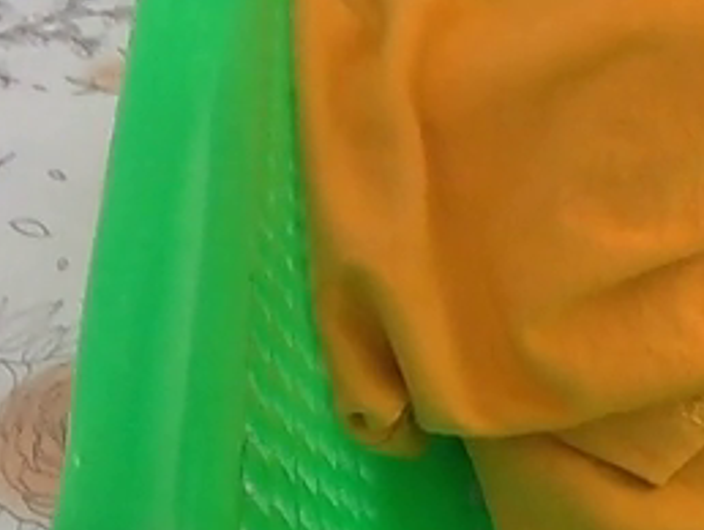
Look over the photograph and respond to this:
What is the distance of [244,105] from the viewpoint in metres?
0.164

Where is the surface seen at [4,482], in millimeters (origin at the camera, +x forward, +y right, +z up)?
(227, -69, -44)

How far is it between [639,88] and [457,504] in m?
0.088

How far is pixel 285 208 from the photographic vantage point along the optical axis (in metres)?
0.179

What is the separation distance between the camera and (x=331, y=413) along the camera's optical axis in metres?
0.181

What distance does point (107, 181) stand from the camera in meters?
0.147

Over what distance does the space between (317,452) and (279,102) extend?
2.37 inches

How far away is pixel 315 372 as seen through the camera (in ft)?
0.587

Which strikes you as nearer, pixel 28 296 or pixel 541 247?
pixel 541 247

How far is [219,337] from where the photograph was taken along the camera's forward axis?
13.6cm

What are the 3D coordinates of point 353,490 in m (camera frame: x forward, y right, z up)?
(0.182, 0.001, -0.038)

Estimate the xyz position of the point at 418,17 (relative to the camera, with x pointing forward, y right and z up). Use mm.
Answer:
(198, 13, 45)

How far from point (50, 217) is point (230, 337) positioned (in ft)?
0.483

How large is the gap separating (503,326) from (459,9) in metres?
0.059

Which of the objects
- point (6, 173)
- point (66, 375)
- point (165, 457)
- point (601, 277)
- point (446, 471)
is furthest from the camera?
point (6, 173)

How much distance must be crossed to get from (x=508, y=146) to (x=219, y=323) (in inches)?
3.00

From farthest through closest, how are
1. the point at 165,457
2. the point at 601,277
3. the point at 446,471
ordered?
the point at 446,471 → the point at 601,277 → the point at 165,457

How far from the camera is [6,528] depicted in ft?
0.726

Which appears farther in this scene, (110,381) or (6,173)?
(6,173)

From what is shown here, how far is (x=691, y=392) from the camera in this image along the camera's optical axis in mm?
175

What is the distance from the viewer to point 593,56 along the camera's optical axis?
0.186 meters

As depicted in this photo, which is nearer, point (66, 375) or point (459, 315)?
point (459, 315)
